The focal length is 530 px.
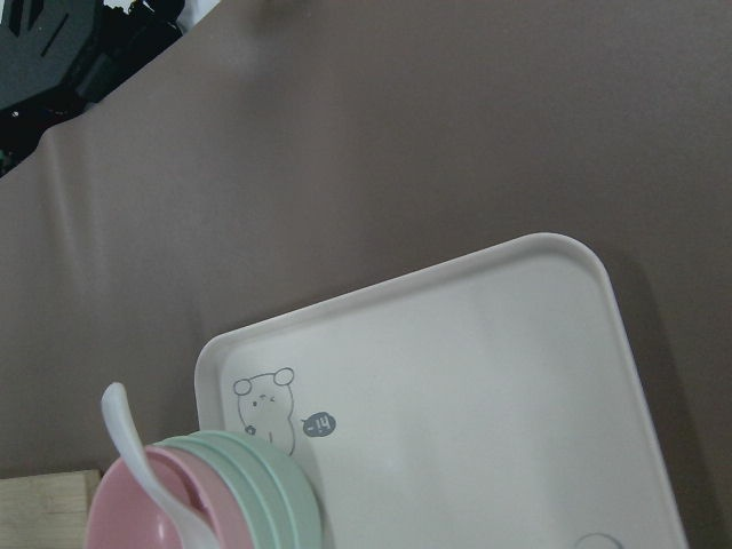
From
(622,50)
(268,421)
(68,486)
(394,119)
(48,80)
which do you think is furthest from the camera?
(48,80)

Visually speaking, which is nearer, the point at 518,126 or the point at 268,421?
the point at 518,126

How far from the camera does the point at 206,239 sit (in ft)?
1.448

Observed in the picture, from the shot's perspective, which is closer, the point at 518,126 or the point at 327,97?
the point at 518,126

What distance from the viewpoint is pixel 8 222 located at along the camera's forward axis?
61.6 centimetres

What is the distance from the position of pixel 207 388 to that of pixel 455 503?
21.0 centimetres

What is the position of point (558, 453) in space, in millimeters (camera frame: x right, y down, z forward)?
(103, 97, 284)

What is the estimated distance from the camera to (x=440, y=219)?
1.095ft

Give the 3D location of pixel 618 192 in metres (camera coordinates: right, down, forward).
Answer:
(0.134, -0.043, 0.282)

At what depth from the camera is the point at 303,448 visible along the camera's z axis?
0.370m

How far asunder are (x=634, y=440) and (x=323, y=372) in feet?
0.637

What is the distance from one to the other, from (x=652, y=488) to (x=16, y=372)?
0.614 meters

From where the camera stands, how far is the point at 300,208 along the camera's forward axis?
0.393m

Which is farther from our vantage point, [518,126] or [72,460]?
[72,460]

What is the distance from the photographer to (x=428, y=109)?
1.132 ft

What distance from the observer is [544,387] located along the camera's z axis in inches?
11.43

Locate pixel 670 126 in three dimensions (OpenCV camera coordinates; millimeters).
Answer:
(156, -75, 272)

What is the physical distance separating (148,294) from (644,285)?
0.395 meters

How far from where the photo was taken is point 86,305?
0.520 metres

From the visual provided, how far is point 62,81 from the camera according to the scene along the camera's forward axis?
536 mm

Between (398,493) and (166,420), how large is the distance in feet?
0.729

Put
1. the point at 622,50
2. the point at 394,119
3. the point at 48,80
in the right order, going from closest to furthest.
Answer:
1. the point at 622,50
2. the point at 394,119
3. the point at 48,80

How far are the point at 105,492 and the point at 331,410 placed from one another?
0.146 metres
